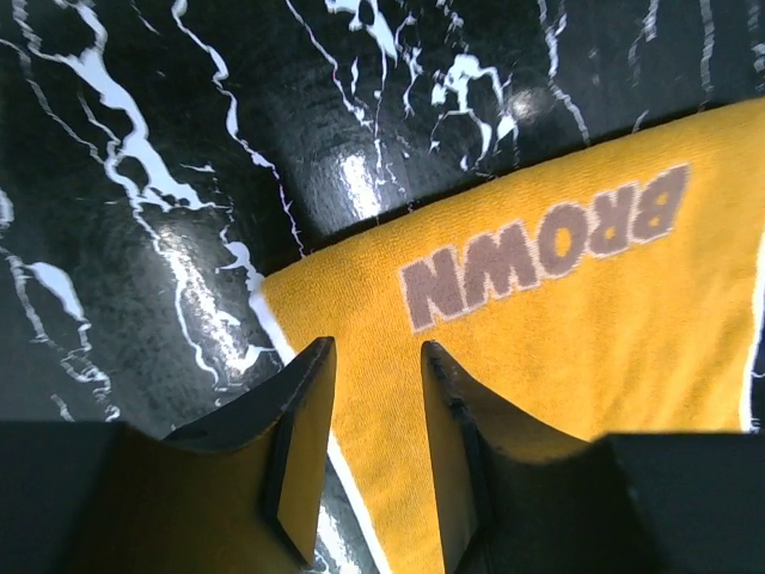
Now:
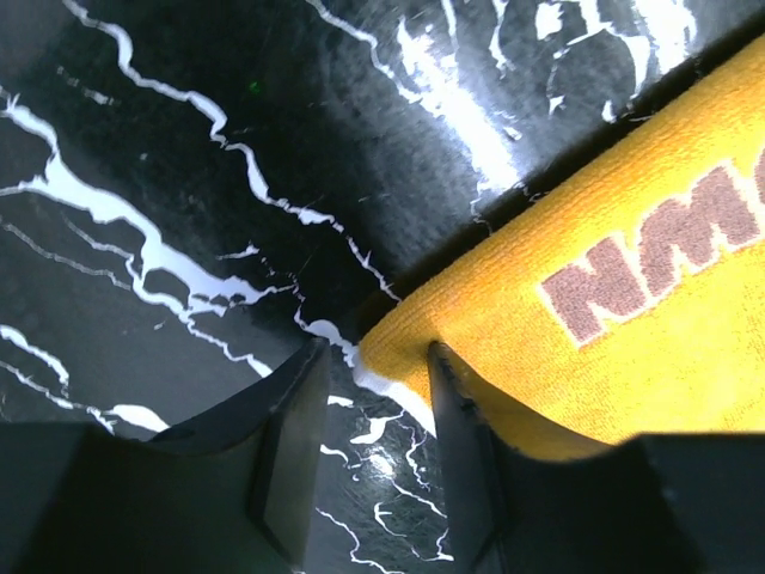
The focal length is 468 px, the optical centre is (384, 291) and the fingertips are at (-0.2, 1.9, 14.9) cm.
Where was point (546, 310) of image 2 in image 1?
[401, 295]
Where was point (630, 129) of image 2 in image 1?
[473, 185]
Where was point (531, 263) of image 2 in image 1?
[399, 246]
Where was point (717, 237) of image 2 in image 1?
[512, 276]
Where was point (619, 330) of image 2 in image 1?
[442, 327]
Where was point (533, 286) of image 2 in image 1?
[397, 271]
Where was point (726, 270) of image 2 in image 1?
[515, 303]
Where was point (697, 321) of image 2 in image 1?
[494, 337]
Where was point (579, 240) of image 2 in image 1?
[429, 242]
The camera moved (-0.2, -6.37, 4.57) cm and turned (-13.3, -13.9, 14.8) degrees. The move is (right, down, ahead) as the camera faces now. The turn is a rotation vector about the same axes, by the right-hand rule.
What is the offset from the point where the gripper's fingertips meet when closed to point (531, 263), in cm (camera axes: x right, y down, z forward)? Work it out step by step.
Same point in image 1: (399, 246)
Lens distortion: small
Corrected for the turn = (399, 246) rotated by (13.3, 13.9, -14.8) degrees = (491, 111)
Shift in y = 111 - 263 = -152 px
Pixels from centre = 111 - 291 = -180 px
Depth = (focal length × move down - pixels from centre × move ahead) / shift = (468 × (-6.37) - (-180) × 4.57) / (-152) = (-2981.16 - (-822.6)) / (-152) = -2158.56 / (-152) = 14.2 cm
Right of the camera = (x - centre x) × depth / focal length = (531 - 384) × 14.2 / 468 = 4.5 cm
Down from the camera = (y - centre y) × depth / focal length = (263 - 291) × 14.2 / 468 = -0.8 cm
Offset = (right, down, depth) - fingertips = (4.5, -0.8, 14.2) - (-0.2, 1.9, 14.9) = (4.7, -2.7, -0.7) cm
Between the fingers? no
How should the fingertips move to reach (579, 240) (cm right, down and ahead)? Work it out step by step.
Same point in image 1: (429, 242)
Lens distortion: small
Corrected for the turn = (429, 242) rotated by (13.3, 13.9, -14.8) degrees = (523, 95)
Shift in y = 95 - 240 = -145 px
Pixels from centre = 95 - 291 = -196 px
Depth = (focal length × move down - pixels from centre × move ahead) / shift = (468 × (-6.37) - (-196) × 4.57) / (-145) = (-2981.16 - (-895.72)) / (-145) = -2085.44 / (-145) = 14.4 cm
Right of the camera = (x - centre x) × depth / focal length = (579 - 384) × 14.4 / 468 = 6.0 cm
Down from the camera = (y - centre y) × depth / focal length = (240 - 291) × 14.4 / 468 = -1.6 cm
Offset = (right, down, depth) - fingertips = (6.0, -1.6, 14.4) - (-0.2, 1.9, 14.9) = (6.2, -3.5, -0.5) cm
Between the fingers? no
